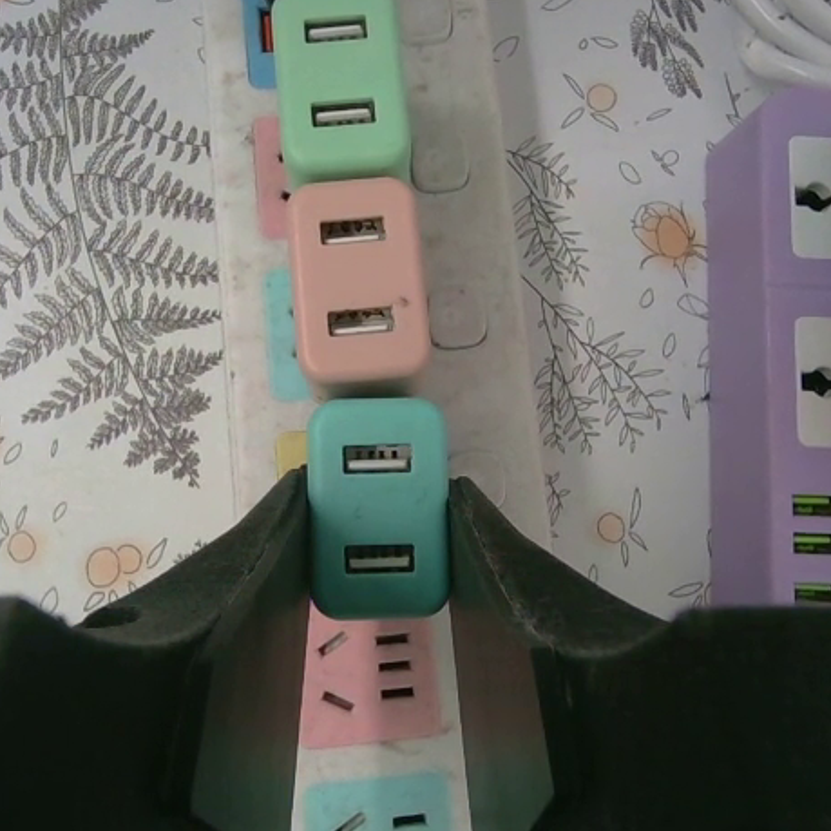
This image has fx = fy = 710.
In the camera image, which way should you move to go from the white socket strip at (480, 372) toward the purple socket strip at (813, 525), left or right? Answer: right
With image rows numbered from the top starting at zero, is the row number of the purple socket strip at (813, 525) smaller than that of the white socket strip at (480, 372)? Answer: no
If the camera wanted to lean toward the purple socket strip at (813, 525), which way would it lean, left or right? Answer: right
